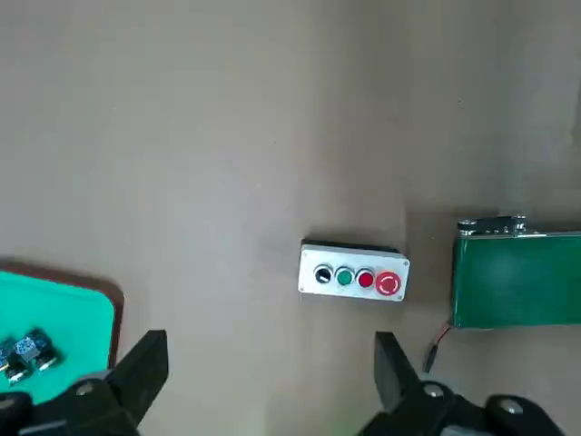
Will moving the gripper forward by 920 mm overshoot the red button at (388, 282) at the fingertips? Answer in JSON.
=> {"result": true}
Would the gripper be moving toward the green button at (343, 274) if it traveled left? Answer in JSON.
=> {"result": false}
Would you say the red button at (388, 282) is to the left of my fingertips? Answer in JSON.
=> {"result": false}
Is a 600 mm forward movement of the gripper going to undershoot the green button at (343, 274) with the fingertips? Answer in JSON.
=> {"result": false}
